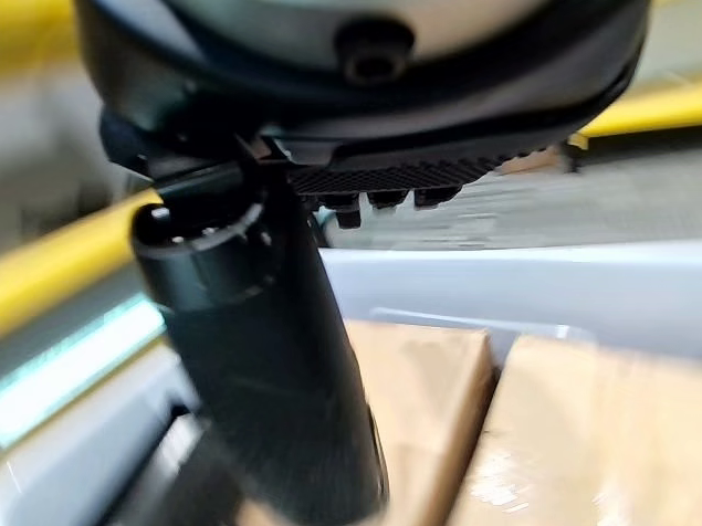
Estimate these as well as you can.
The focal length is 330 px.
Could you tell me how far apart point [470, 354] and point [336, 431] really are? [inches] Tell me briefly. The distance separating point [470, 354] and point [336, 431] is roughly 12.3 in.
How far is point [470, 354] beyond point [507, 474] as seen from the camera? [inches] Tell me briefly. Point [470, 354] sits deeper in the scene than point [507, 474], by 3.9 in.
How far from point [507, 474] is point [252, 428]? [inches] Tell me briefly. The distance of point [252, 428] from point [507, 474] is about 10.3 in.
